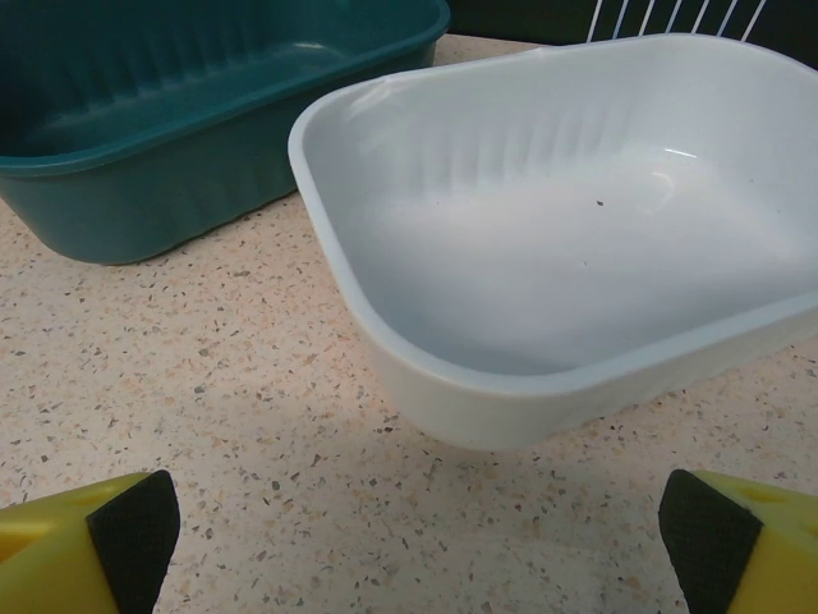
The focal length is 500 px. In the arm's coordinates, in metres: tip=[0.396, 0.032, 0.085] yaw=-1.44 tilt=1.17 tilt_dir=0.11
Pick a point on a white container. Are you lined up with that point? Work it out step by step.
White container: pixel (566, 233)
Where the gripper would land if lowered straight down: (406, 588)
Offset right in the picture ≈ 0.077 m
Offset up in the picture ≈ 0.157 m
Picture right, in the arm's axes = (cos(yaw), sin(yaw)) = (cos(-1.44), sin(-1.44)) = (0.130, -0.991)
Picture up, in the arm's axes = (-sin(yaw), cos(yaw)) = (0.991, 0.130)
Move = offset right × picture right + offset up × picture up = 0.077 × (0.130, -0.991) + 0.157 × (0.991, 0.130) = (0.166, -0.056) m
Goal = tip + move = (0.396, 0.032) + (0.166, -0.056) = (0.562, -0.024) m
Distance to move = √(0.166² + (-0.056)²) = 0.175 m
Lined up (within 0.02 m)? 0.175 ≥ 0.02, so no
